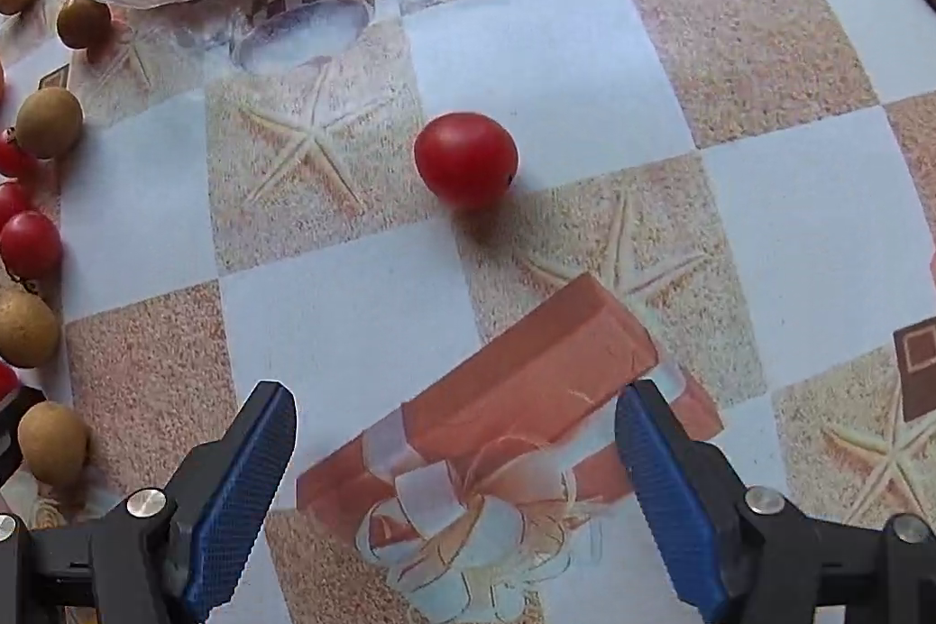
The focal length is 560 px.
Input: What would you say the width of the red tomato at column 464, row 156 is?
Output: ~1 in
